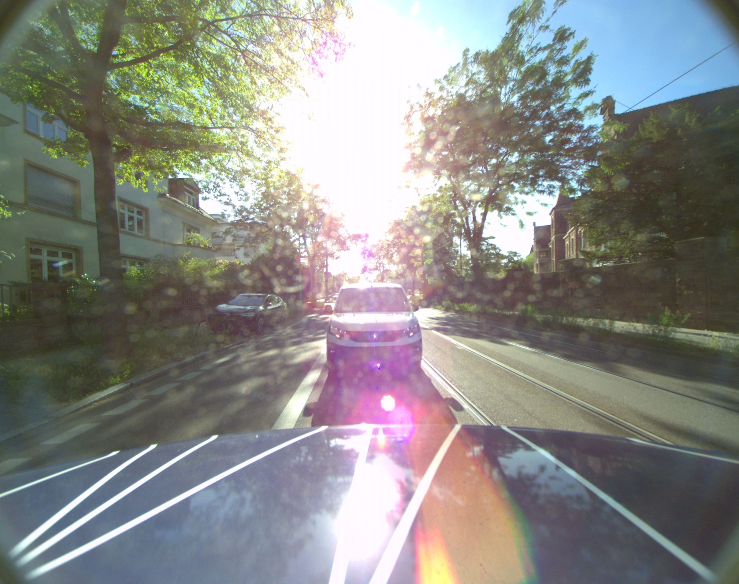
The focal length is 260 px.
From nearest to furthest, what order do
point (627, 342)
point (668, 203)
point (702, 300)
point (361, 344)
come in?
1. point (361, 344)
2. point (627, 342)
3. point (702, 300)
4. point (668, 203)

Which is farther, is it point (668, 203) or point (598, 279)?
point (668, 203)

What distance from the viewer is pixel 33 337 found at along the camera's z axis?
6.56 m

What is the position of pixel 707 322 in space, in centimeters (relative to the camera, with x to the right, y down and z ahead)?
(999, 83, 771)

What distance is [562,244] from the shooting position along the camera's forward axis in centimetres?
5486

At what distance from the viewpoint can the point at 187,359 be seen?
6.44 meters

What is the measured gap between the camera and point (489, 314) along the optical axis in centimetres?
1447

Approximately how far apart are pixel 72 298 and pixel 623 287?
1889cm

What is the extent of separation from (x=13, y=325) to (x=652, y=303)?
61.8 feet

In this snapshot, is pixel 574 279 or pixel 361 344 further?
pixel 574 279

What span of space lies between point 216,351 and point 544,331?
11.1 m

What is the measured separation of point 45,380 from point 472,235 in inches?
625

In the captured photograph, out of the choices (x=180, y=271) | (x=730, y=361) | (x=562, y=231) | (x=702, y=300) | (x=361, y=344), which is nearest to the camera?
(x=361, y=344)

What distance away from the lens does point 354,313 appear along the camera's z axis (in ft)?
20.5

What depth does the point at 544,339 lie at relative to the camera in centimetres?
866

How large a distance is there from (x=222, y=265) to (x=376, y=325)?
21.6 metres

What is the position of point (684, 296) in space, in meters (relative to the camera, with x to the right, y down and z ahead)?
(9.91, 0.05, 8.19)

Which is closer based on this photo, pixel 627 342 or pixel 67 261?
pixel 627 342

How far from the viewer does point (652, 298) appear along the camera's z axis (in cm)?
920

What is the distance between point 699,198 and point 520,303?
8.54 meters

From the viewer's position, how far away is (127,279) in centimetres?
1283

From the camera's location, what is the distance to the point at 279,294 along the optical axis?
27.0 metres

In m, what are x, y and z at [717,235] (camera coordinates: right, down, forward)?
(14.57, -2.48, 10.90)
